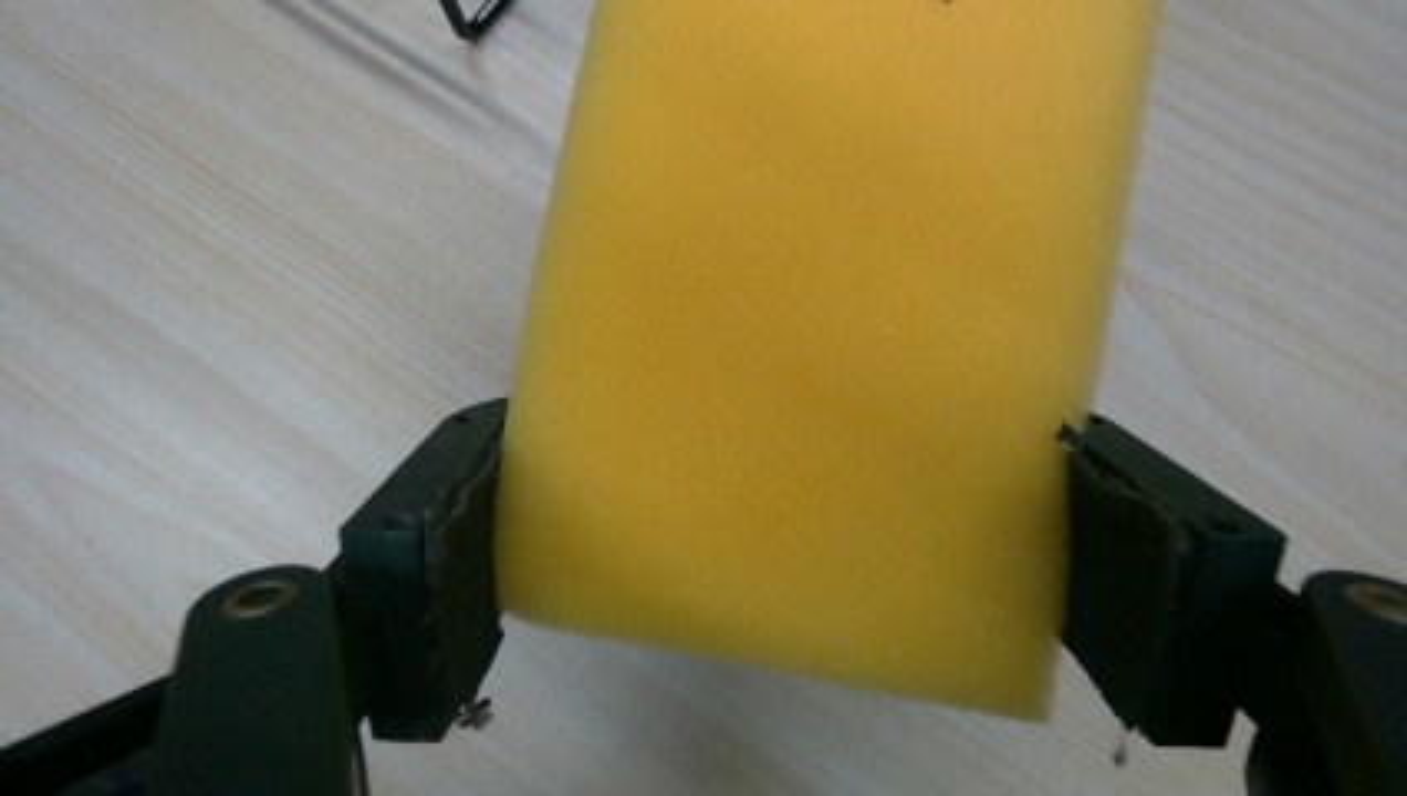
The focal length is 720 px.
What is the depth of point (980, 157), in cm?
8.7
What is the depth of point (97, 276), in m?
0.185
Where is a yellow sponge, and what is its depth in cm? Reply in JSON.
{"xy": [808, 359], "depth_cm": 8.6}
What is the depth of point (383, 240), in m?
0.188
